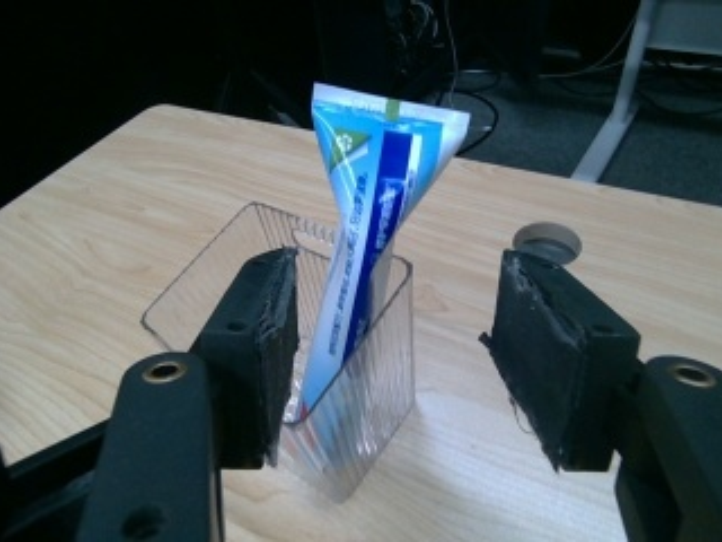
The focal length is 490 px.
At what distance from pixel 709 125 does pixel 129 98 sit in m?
1.64

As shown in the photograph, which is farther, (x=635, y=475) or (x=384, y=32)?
(x=384, y=32)

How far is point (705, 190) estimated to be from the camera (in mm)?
1305

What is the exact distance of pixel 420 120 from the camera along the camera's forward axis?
0.18 m

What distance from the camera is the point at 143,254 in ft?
1.45

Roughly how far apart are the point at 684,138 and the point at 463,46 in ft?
2.80

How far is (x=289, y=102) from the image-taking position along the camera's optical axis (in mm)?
1475

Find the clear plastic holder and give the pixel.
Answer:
[350,391]

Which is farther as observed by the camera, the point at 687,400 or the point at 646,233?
the point at 646,233

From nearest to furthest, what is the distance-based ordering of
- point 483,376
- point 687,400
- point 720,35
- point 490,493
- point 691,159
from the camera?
point 687,400 → point 490,493 → point 483,376 → point 720,35 → point 691,159

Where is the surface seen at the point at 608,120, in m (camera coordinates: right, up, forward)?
(0.775, 0.471, 1.538)

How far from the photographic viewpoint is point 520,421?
284 millimetres

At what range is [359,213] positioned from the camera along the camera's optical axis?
18.3 centimetres

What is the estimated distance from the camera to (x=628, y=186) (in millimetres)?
1360

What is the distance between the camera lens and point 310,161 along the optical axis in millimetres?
507

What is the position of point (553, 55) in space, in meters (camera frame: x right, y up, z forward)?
(0.753, 0.842, 1.912)

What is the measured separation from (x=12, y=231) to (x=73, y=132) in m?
0.54

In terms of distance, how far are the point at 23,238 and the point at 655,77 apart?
1.95 m
